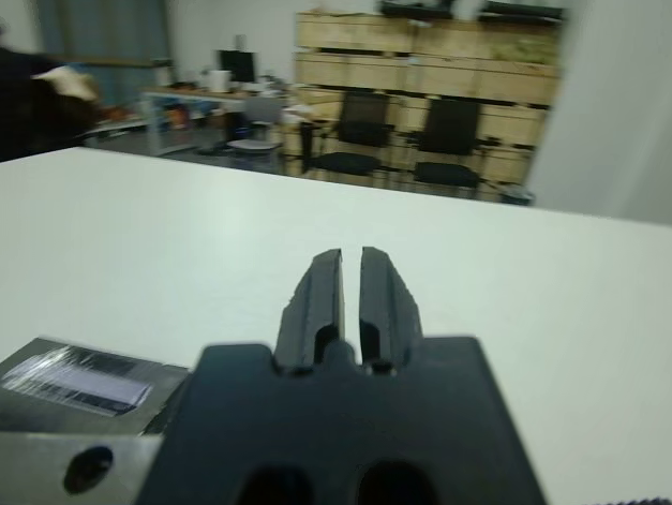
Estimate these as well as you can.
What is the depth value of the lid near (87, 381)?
7.2 inches
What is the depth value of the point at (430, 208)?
21.9 inches
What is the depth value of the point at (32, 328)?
10.0 inches
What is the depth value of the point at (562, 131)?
89.5 inches
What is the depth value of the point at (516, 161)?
99.1 inches
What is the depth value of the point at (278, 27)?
152.2 inches
